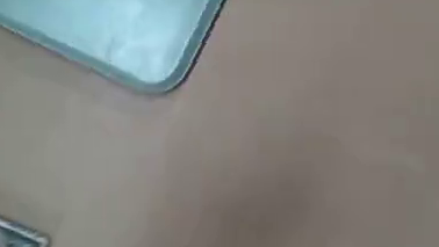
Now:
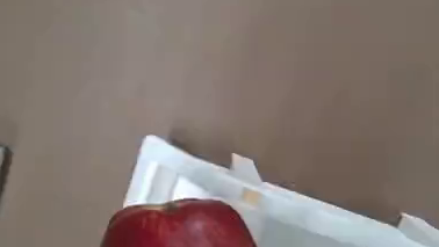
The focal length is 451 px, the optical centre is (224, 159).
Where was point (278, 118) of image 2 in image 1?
[269, 244]
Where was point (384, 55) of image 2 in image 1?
[354, 207]
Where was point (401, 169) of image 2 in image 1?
out of view
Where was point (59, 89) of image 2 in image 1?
[102, 199]
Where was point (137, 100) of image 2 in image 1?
[163, 216]
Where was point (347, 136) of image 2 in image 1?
out of view
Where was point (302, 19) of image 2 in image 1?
[298, 173]
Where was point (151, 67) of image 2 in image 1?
[179, 192]
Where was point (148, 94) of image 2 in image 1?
[172, 212]
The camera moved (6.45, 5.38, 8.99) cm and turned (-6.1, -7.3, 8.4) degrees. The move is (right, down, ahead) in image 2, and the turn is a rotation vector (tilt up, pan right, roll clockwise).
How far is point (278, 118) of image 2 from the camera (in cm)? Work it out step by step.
In image 1: (269, 244)
Lens distortion: small
Corrected for the turn = (269, 244) rotated by (6.1, 7.3, -8.4) degrees = (336, 185)
Disparity in y = 185 - 118 = 67 px
Pixels from centre = 185 - 159 = 26 px
Depth = (focal length · move down - pixels from centre · move ahead) / disparity = (451 · 5.38 - 26 · 8.99) / 67 = (2426.38 - 233.74) / 67 = 2192.64 / 67 = 32.7 cm
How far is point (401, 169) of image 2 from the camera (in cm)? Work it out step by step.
In image 1: out of view, so can't triangulate
Depth ≈ 33.1 cm
